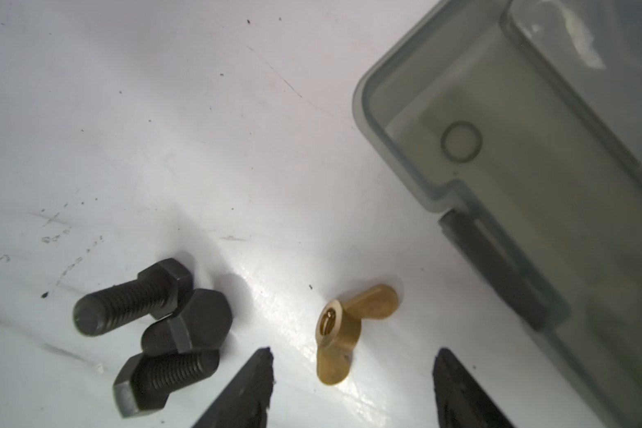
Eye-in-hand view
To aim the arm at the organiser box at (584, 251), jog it 8.6 cm to the right and 3.0 cm up.
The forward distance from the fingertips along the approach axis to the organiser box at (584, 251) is 2.5 cm.
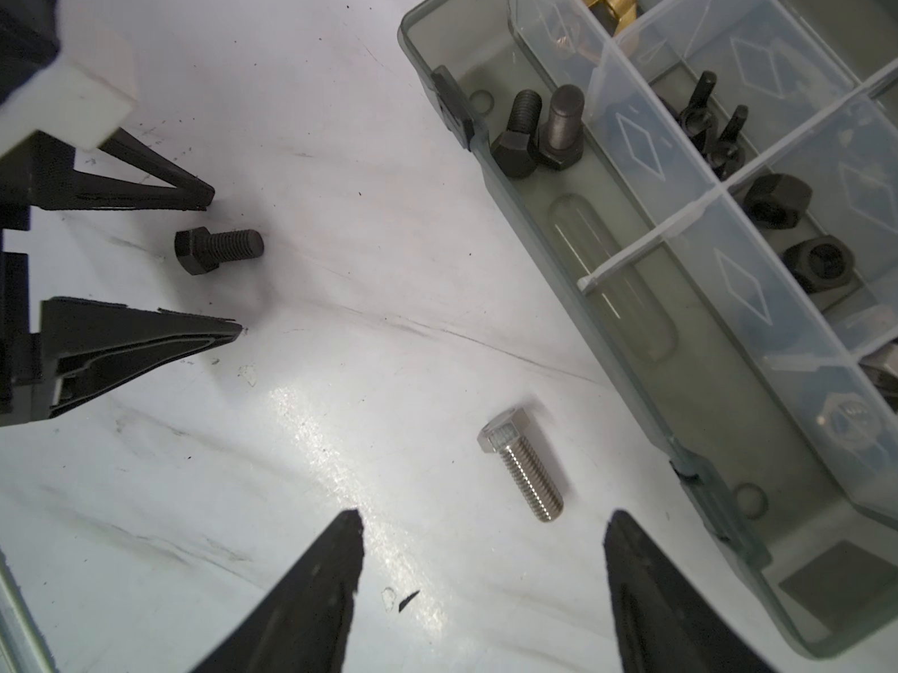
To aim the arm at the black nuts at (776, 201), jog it 13.5 cm to the right and 5.7 cm up.
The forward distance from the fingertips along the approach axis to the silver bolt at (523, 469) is 7.1 cm.
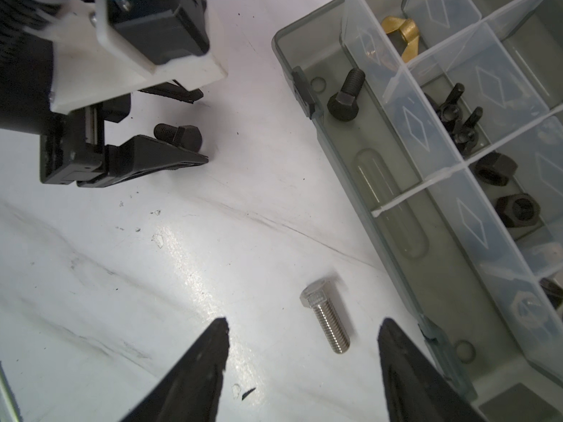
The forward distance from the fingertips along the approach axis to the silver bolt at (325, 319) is 6.5 cm.
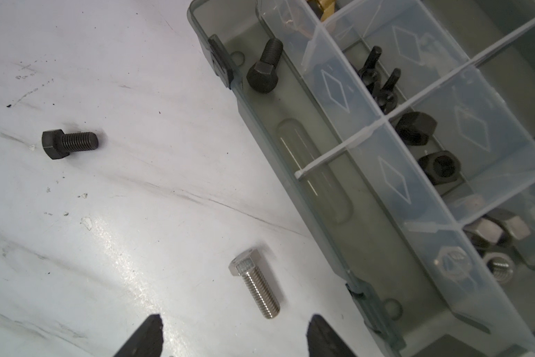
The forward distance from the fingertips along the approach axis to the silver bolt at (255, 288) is 7.2 cm.
